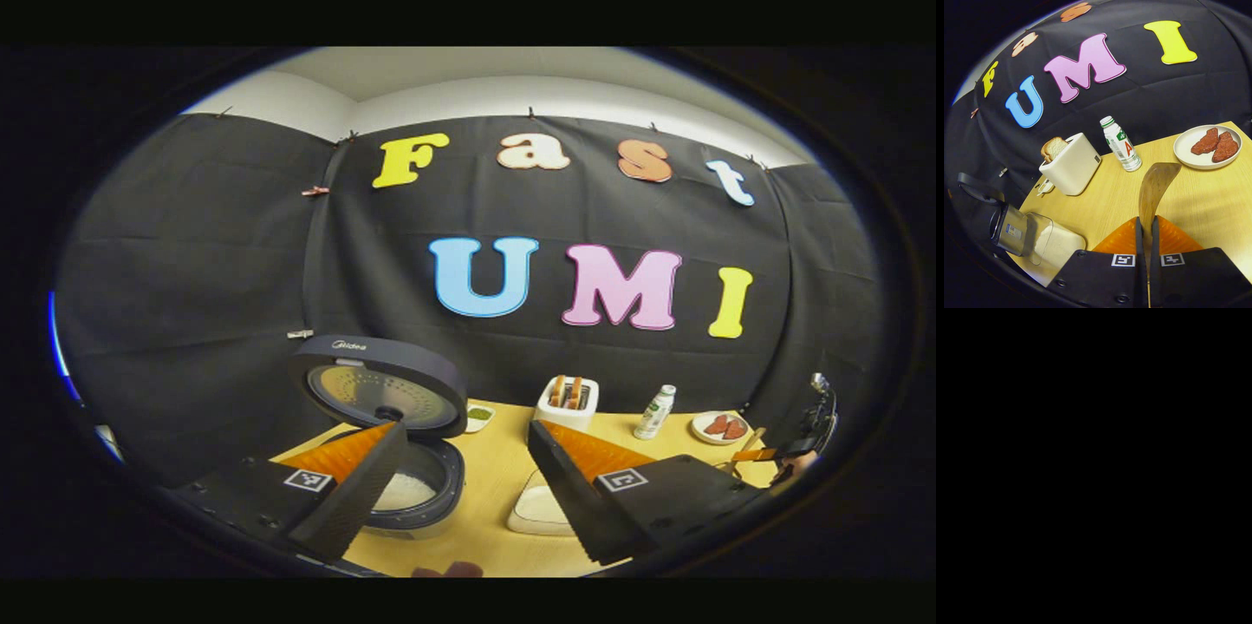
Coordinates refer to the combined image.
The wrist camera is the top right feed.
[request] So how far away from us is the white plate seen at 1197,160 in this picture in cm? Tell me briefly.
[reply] From where the picture was taken, the white plate seen at 1197,160 is about 28.2cm away.
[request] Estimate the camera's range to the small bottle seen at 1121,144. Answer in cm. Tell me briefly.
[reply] The small bottle seen at 1121,144 appears at a camera distance of 37.8cm.
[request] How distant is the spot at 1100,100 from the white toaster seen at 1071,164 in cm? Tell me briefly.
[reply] The white toaster seen at 1071,164 and the spot at 1100,100 are 34.7cm apart.
